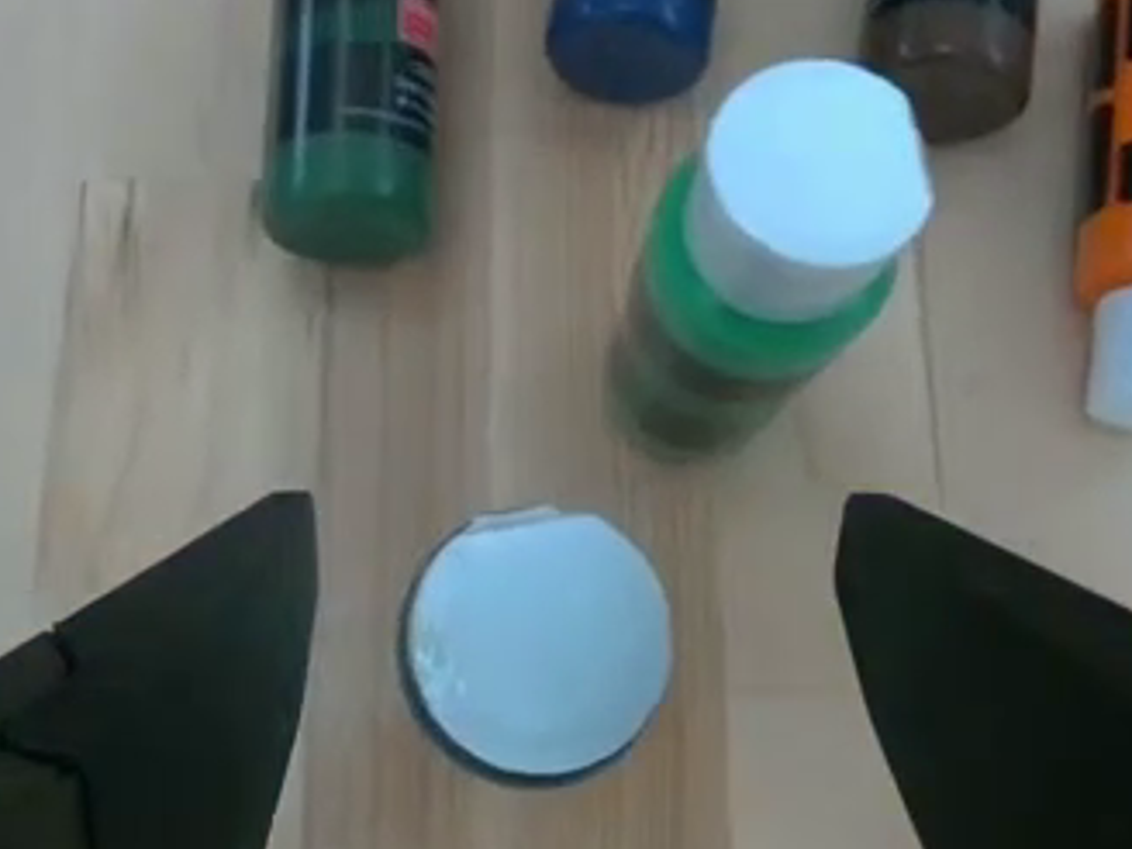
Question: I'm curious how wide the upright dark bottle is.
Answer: ~28 mm

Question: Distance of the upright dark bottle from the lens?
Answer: ~113 mm

